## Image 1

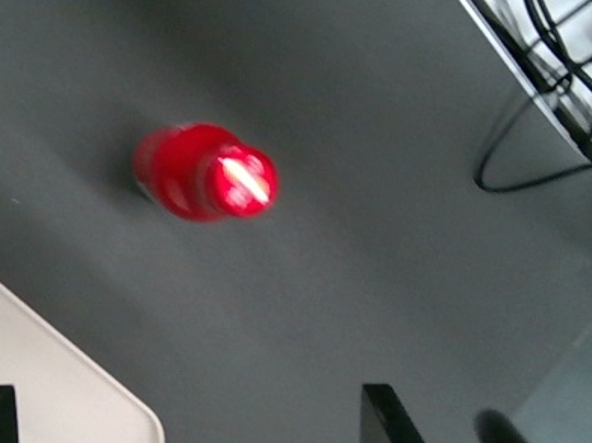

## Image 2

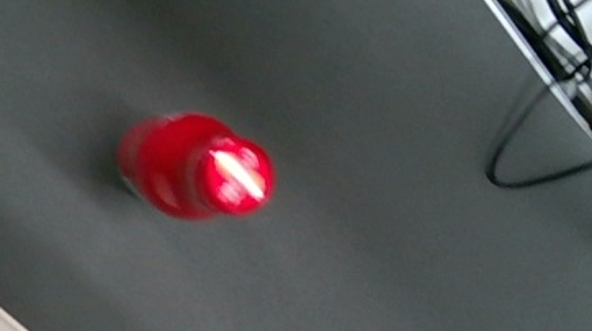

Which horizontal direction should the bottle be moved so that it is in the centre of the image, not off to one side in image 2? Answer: Right.
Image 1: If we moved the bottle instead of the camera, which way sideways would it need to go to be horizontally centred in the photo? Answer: Right.
